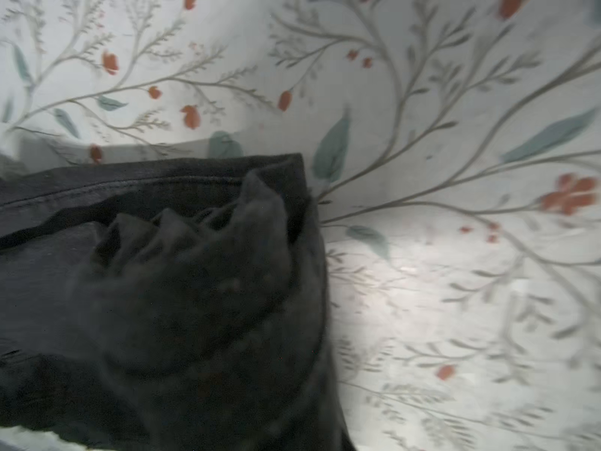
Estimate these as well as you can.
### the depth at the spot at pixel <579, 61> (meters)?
approx. 0.095 meters

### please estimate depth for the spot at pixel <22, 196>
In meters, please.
approx. 0.132 meters

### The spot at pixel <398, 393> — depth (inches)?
approx. 6.1 inches

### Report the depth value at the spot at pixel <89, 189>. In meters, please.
approx. 0.125 meters

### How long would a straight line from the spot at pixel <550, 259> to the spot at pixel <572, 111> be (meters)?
approx. 0.055 meters

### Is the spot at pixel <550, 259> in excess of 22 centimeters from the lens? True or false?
false

